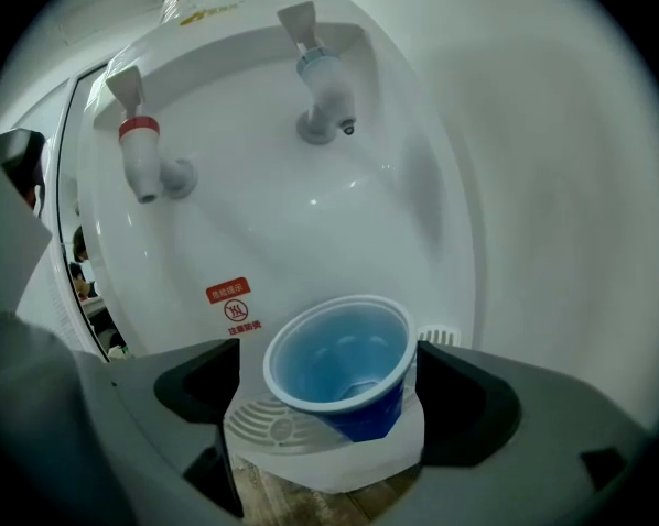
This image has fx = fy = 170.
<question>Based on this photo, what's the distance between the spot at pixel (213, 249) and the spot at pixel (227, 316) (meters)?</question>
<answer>It's about 0.055 meters.</answer>
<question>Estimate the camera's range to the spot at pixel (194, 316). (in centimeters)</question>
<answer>It's 11.2 centimeters away.</answer>
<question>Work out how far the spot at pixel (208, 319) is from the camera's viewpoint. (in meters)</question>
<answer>It's about 0.115 meters away.</answer>
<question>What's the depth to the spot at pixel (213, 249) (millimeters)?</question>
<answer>About 110 millimeters.</answer>
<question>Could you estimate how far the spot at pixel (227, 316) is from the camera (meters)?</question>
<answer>It's 0.119 meters away.</answer>
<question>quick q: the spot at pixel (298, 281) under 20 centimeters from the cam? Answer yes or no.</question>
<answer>yes</answer>
